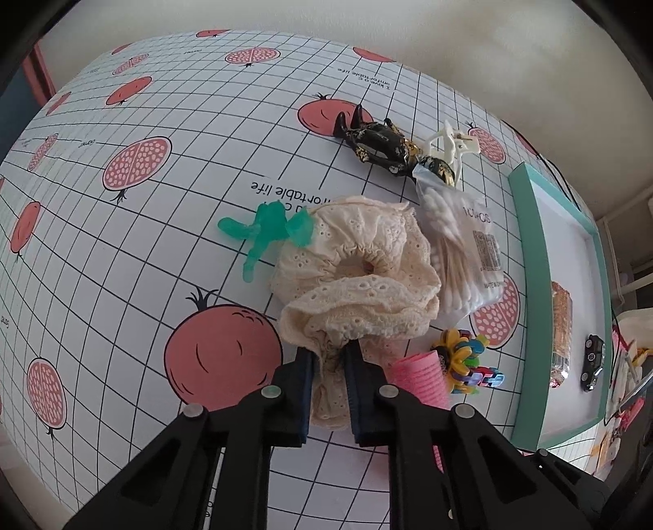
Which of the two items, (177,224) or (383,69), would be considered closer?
(177,224)

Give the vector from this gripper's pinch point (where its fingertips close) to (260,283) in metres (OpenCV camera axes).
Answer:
(-0.036, -0.033, 0.007)

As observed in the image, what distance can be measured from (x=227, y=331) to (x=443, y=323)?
130 millimetres

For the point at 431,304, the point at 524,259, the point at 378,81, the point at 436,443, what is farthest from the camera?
the point at 378,81

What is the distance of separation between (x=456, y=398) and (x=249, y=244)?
6.49 inches

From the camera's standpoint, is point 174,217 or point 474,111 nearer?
point 174,217

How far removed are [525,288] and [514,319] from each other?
3.7cm

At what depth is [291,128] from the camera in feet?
0.574

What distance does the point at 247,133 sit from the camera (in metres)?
0.167

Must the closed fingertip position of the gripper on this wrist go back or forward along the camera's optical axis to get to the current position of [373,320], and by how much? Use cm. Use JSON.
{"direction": "back", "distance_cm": 2.8}

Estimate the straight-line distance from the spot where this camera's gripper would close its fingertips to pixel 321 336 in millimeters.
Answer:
26

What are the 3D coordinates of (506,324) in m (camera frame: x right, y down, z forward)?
(0.143, 0.035, 0.158)

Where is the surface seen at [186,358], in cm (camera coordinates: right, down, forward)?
(-7.7, 4.3, 11.9)

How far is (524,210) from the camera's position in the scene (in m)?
0.180

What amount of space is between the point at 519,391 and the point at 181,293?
0.257 meters

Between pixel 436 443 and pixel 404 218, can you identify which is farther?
pixel 404 218

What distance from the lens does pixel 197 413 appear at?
0.063 meters

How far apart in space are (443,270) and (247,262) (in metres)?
0.112

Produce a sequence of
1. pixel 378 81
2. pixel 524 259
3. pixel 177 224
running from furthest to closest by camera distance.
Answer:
pixel 378 81, pixel 524 259, pixel 177 224

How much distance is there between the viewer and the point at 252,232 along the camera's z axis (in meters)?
0.143

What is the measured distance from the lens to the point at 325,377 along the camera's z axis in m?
0.108

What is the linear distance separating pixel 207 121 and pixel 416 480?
0.831ft

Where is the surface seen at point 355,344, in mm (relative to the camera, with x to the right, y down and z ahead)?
(13, 28, 105)

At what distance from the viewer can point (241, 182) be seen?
15.4 centimetres

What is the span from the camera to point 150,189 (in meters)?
0.142

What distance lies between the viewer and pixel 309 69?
210 millimetres

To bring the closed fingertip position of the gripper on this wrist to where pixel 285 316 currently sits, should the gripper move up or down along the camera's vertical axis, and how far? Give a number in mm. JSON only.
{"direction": "up", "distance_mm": 19}
